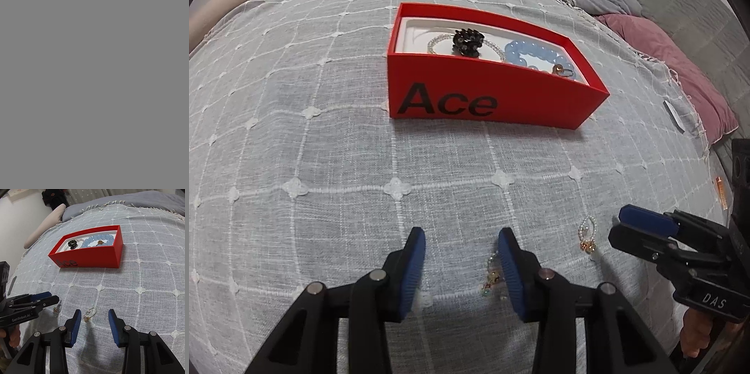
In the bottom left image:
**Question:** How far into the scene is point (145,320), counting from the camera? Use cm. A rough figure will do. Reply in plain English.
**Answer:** Point (145,320) sits 10 cm from the camera.

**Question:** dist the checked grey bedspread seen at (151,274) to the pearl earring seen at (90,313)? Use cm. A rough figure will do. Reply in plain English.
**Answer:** Measured in 3D, the distance from the checked grey bedspread seen at (151,274) to the pearl earring seen at (90,313) is 14 cm.

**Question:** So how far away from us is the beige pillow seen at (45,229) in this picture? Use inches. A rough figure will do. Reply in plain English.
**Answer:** In camera coordinates, the beige pillow seen at (45,229) has a depth of 27 in.

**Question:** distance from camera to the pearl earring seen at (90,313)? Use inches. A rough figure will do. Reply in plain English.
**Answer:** Measured from the camera, the pearl earring seen at (90,313) is 6 in away.

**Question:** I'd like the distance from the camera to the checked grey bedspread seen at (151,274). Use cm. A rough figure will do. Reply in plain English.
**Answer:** Seen from the camera, the checked grey bedspread seen at (151,274) lies at a depth of 14 cm.

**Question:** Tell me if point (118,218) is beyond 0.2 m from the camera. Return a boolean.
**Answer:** True

